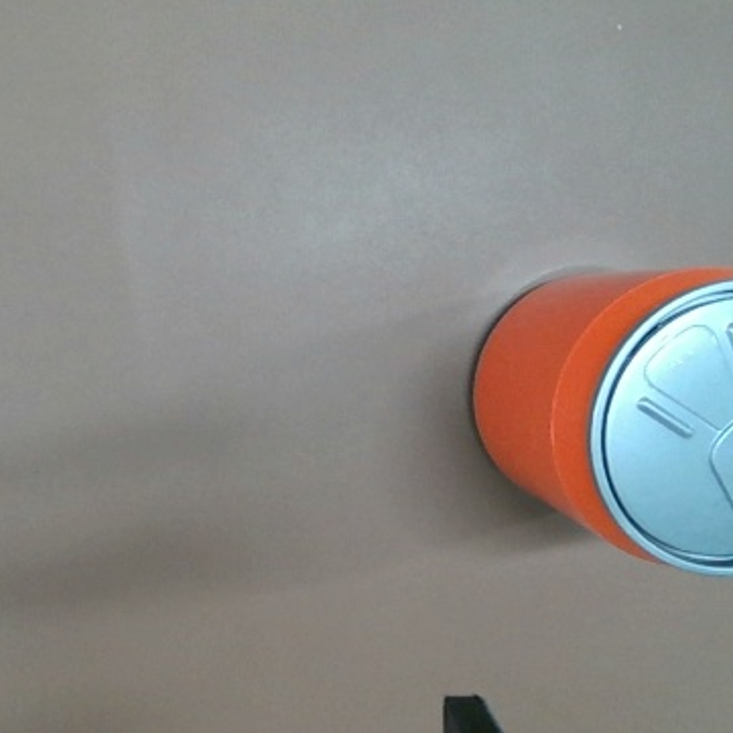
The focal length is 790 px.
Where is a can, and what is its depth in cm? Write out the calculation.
Position in the image: (695, 411)
Edge pixels: (681, 271), (681, 567)
Size in the image = 567 - 271 = 296 px
Physical size: about 16.6 cm
Distance = focal length * physical size / size in the image = 790 * 16.6 / 296 = 44.3 cm
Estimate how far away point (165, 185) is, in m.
0.60
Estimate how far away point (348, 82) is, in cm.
58.6
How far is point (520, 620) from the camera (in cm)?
65.9
